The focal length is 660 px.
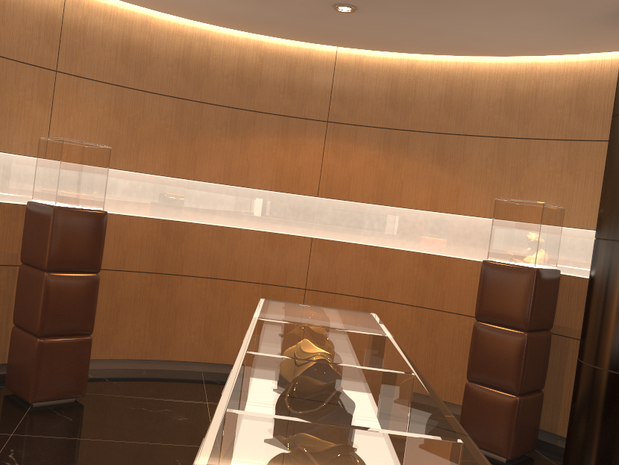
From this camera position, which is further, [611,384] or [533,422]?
[533,422]

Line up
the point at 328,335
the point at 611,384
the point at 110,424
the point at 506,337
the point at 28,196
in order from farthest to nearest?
the point at 28,196 → the point at 506,337 → the point at 110,424 → the point at 611,384 → the point at 328,335

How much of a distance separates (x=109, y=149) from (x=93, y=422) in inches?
80.0

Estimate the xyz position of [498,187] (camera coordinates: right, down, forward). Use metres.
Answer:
(1.72, -0.41, 6.08)

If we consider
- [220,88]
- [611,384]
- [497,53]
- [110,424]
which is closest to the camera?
[611,384]

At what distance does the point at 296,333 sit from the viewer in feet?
8.46

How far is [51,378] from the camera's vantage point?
193 inches

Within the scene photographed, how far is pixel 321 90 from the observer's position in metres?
6.49

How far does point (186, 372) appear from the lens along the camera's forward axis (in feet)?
20.9

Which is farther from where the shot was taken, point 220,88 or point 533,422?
point 220,88

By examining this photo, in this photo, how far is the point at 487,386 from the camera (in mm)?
5230

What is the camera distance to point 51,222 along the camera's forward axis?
188 inches

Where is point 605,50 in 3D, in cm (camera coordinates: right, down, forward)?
(241, -148, 544)

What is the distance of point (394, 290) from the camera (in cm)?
643

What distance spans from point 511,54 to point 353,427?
16.7 ft

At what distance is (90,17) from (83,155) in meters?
1.50

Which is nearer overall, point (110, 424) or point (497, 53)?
point (110, 424)

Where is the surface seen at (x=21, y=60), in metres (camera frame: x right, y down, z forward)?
(-2.34, -1.39, 5.29)

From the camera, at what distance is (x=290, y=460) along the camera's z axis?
1265 millimetres

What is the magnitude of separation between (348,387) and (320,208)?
4.70 metres

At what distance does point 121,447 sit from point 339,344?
2510mm

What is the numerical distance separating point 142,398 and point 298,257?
6.64ft

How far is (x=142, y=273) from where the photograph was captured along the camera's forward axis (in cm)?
617
